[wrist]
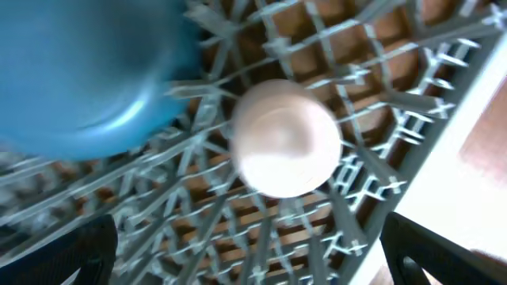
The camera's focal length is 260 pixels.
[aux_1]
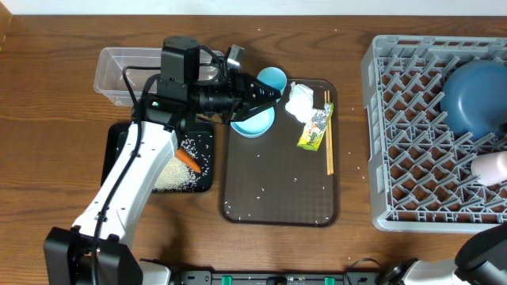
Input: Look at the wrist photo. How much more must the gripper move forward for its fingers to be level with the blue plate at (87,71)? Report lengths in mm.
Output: 100 mm
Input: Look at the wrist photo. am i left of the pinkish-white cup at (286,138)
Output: Yes
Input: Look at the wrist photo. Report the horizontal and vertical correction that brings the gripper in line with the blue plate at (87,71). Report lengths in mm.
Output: 109 mm left, then 43 mm up
